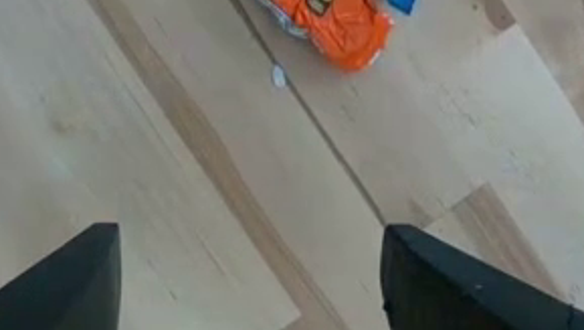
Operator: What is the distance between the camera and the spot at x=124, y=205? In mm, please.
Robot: Approximately 236 millimeters.
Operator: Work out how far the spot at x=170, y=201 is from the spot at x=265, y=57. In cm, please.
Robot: About 6.4 centimeters apart.
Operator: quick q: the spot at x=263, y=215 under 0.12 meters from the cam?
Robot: no
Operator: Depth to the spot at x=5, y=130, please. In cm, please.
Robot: Roughly 22.7 centimeters from the viewpoint.
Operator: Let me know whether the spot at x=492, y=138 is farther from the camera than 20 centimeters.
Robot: yes
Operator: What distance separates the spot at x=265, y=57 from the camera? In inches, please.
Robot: Roughly 9.6 inches from the viewpoint.
